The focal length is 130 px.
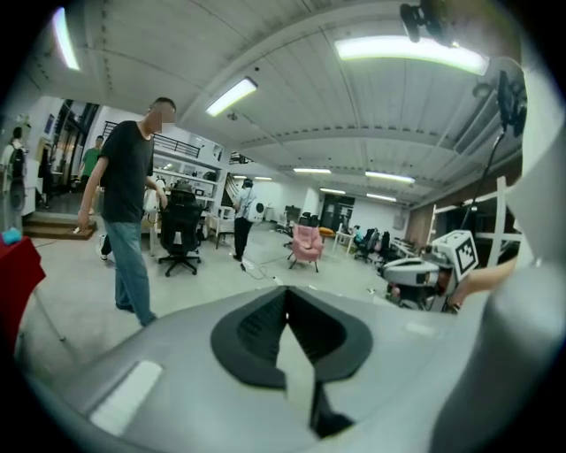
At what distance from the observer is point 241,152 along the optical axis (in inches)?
156.28

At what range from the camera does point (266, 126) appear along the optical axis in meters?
2.609

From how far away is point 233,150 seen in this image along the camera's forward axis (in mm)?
3690

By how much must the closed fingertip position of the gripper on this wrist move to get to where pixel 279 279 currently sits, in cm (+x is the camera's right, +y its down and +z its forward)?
(-8.2, 92.2, 204.1)

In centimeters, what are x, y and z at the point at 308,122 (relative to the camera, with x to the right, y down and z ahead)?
(46.4, -193.0, 222.1)

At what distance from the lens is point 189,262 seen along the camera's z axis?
6.189 ft

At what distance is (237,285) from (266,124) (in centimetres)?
315.7

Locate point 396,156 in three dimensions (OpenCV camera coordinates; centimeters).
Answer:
(259.6, -151.8, 235.3)

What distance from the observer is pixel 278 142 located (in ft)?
9.500

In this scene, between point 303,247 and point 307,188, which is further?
point 307,188

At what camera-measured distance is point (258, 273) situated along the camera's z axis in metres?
2.177

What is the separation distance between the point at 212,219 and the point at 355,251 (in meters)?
5.144

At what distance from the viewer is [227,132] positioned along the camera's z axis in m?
3.085

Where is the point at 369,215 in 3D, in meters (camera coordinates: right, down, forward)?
(3.406, -0.251, 4.821)

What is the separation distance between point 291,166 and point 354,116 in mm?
3475

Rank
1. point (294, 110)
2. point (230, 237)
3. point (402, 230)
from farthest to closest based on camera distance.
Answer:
point (402, 230) → point (230, 237) → point (294, 110)

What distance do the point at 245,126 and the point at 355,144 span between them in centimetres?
261.0

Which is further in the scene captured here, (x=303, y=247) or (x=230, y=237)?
(x=230, y=237)

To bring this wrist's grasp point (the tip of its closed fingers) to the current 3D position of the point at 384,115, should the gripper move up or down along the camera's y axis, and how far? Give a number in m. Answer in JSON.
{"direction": "up", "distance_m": 1.691}

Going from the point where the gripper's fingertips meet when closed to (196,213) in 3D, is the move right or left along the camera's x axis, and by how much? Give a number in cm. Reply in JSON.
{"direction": "left", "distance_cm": 106.9}

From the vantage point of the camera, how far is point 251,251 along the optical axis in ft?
10.131

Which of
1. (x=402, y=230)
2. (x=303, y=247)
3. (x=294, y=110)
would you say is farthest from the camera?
(x=402, y=230)

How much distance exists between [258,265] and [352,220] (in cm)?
429.7

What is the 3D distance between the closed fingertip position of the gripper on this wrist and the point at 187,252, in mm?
1925

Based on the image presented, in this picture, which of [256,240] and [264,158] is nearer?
[256,240]

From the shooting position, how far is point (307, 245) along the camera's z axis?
2.938 m

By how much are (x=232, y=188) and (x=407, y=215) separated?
8.142m
